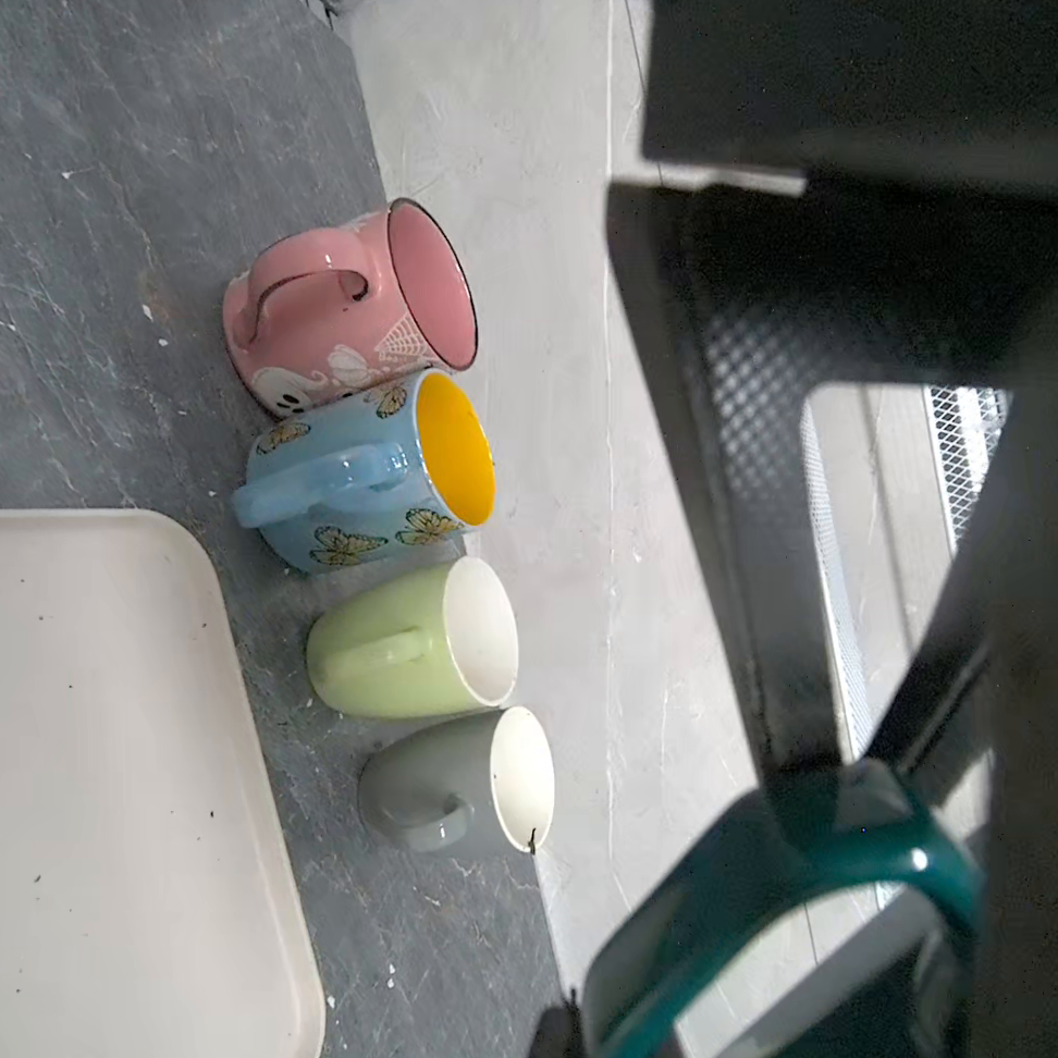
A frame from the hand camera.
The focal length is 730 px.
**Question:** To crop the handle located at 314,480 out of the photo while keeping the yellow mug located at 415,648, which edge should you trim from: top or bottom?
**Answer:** Top

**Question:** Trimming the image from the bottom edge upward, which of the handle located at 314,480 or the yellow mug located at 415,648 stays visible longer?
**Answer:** The handle

